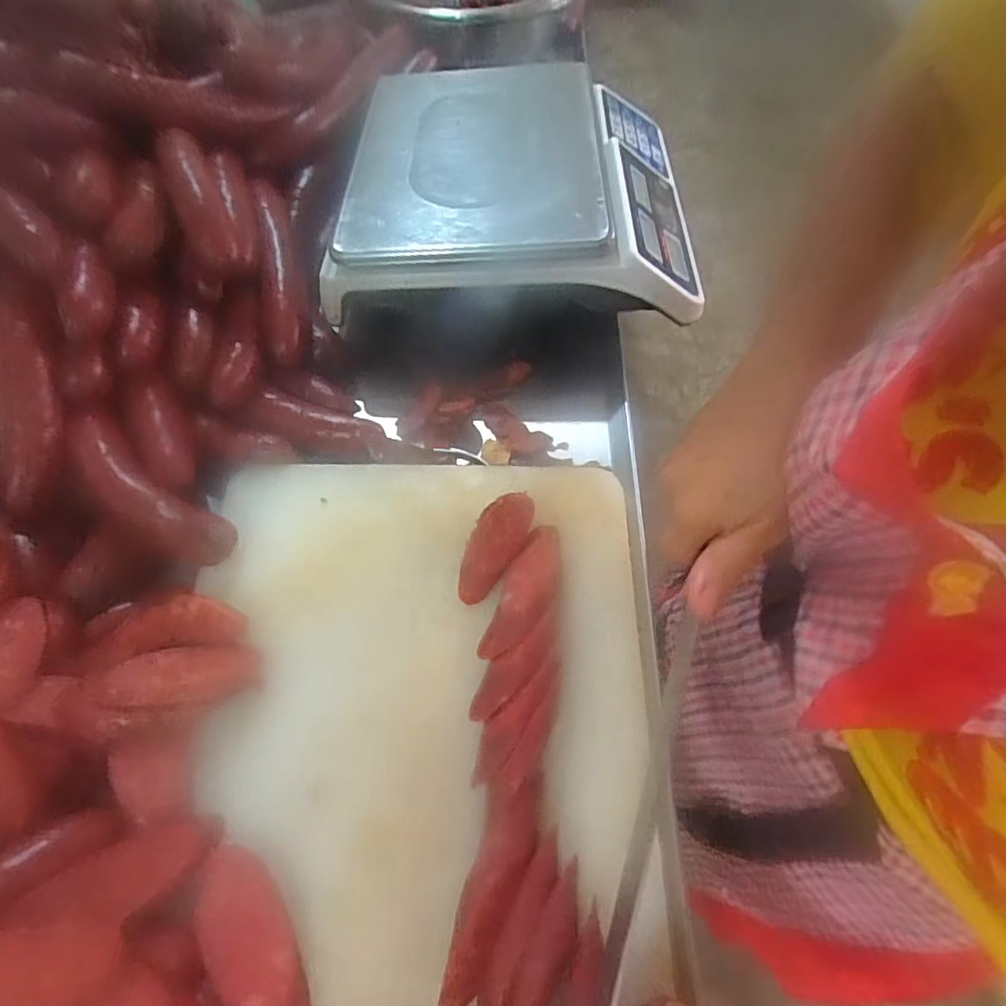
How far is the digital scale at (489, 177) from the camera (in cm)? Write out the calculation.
Edges: (319, 274), (699, 274)
Actual span ≈ 37.4 cm
Apparent span = 699 - 319 = 380 px
Focal length ≈ 580 px
Depth = focal length × actual span / apparent span = 580 × 37.4 / 380 = 57.1 cm
